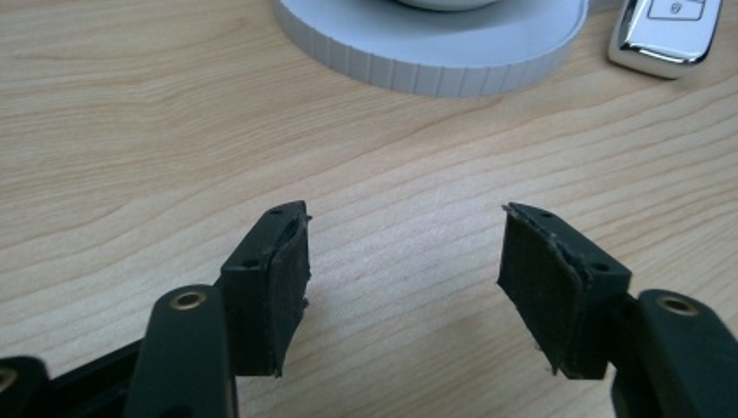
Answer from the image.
- depth diff the spot at pixel column 105, row 136 - the spot at pixel column 51, row 272: 1.2 inches
- depth of the spot at pixel column 439, row 246: 5.1 inches
- the spot at pixel column 688, row 91 compared to the spot at pixel column 307, row 187, nearer: the spot at pixel column 307, row 187
- the spot at pixel column 32, row 101 depth value: 5.9 inches
